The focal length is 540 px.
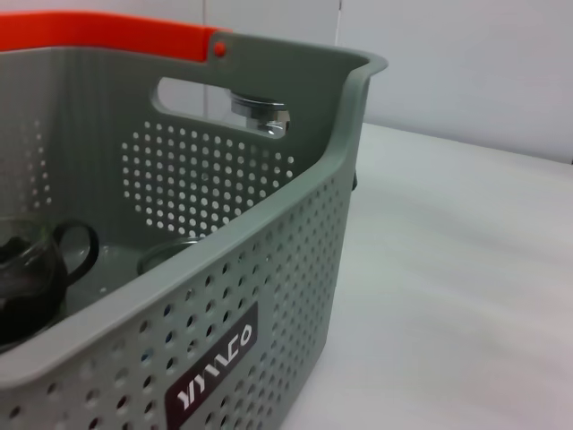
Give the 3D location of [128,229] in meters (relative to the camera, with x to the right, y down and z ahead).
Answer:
(-0.125, 0.009, 0.452)

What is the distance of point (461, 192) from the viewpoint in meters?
0.659

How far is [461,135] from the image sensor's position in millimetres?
870

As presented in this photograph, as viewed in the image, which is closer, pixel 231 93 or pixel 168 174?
pixel 168 174

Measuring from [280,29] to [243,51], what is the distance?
0.435m

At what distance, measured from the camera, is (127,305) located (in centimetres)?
14.0

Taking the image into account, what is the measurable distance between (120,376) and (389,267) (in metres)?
0.357

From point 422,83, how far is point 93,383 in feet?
2.667

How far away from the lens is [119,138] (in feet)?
1.392

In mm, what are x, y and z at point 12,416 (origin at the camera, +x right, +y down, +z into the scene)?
(-61, 45, 125)

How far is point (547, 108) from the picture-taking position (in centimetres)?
80.2

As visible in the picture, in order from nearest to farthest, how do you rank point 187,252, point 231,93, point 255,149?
point 187,252, point 255,149, point 231,93

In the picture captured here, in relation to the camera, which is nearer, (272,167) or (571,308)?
(272,167)

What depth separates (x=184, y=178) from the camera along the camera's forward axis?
41.6 cm

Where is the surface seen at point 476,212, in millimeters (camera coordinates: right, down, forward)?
(217, -7, 606)

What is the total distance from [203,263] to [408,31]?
0.780 meters

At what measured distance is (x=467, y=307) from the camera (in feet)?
1.429

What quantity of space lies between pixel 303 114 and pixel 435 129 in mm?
589

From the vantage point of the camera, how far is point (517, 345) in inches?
15.59

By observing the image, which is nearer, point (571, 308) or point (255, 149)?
point (255, 149)

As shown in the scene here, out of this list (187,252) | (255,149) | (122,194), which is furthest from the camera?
(122,194)

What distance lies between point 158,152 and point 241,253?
241 mm

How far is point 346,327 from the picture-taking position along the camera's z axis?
1.309 feet
